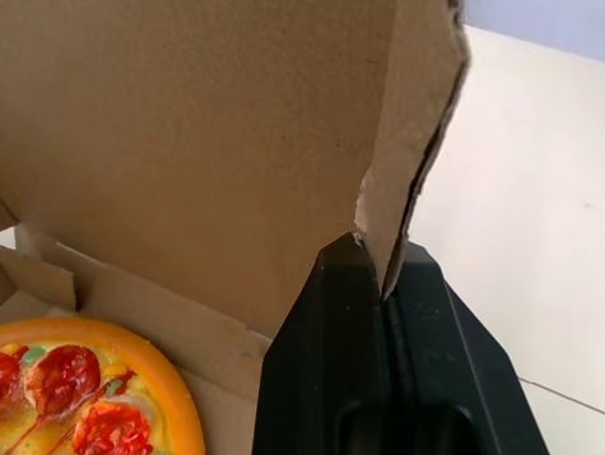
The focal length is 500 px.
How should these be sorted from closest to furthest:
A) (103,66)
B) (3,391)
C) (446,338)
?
(446,338) < (103,66) < (3,391)

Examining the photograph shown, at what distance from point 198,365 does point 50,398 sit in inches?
2.59

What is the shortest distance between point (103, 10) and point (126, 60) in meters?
0.01

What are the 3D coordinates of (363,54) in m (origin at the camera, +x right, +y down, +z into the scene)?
(0.011, -0.032, 0.090)

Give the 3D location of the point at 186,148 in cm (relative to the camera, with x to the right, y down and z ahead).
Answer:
(-3.3, -2.3, 14.4)

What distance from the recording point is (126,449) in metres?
0.22

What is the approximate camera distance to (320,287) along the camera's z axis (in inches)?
2.84

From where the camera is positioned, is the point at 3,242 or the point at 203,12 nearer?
the point at 203,12

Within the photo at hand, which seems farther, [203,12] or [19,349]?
[19,349]

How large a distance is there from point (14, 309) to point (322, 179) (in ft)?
0.73

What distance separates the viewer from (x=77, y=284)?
0.27 metres

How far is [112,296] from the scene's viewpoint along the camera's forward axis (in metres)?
0.26

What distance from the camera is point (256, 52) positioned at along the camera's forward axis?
105 millimetres

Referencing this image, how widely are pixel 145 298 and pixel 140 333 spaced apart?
0.03 m

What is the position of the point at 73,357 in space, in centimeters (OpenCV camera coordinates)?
(-10.8, 6.1, 24.4)

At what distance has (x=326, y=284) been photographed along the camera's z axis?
0.07 m

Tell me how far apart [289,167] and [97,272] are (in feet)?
0.57

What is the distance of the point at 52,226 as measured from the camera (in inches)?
9.92

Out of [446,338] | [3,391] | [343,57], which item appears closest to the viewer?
[446,338]

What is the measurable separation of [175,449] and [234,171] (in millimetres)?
140

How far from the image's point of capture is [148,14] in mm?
113

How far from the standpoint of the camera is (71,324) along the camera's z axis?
25.7 centimetres

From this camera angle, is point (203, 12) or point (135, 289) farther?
point (135, 289)
